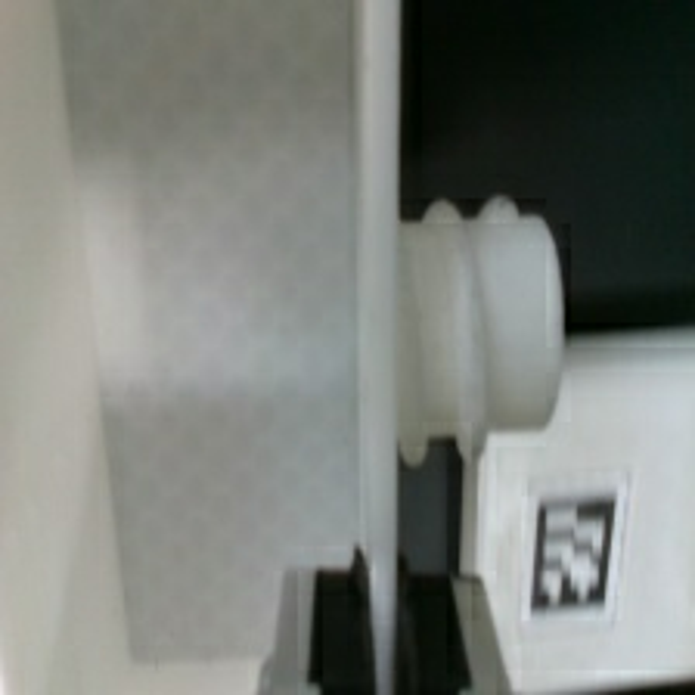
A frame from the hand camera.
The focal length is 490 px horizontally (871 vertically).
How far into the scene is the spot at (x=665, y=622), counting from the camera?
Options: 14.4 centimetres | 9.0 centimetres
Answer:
14.4 centimetres
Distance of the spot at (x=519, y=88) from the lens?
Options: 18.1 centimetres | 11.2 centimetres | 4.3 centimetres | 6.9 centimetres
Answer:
11.2 centimetres
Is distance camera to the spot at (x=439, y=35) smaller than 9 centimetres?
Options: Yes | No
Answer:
No
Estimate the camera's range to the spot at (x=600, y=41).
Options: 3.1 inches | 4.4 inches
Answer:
4.4 inches
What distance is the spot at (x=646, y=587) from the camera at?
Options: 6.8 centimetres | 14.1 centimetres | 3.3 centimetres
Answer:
14.1 centimetres
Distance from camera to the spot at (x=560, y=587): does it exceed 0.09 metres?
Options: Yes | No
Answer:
Yes
